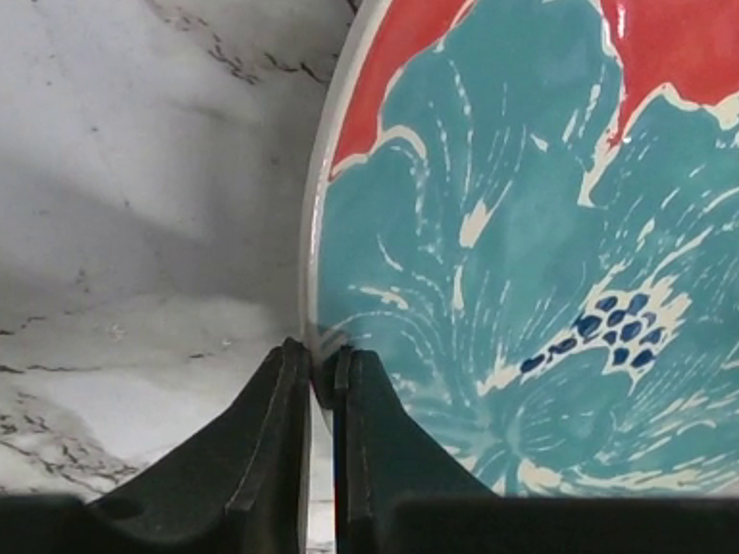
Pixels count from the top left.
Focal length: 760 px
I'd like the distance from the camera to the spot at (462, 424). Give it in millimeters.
187 millimeters
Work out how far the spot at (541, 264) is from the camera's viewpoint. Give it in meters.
0.176 meters
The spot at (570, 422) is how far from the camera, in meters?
0.207 meters
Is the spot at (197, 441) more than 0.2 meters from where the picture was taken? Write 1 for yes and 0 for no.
0
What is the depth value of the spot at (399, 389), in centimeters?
17.0 centimeters
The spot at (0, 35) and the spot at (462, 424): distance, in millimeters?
130 millimeters
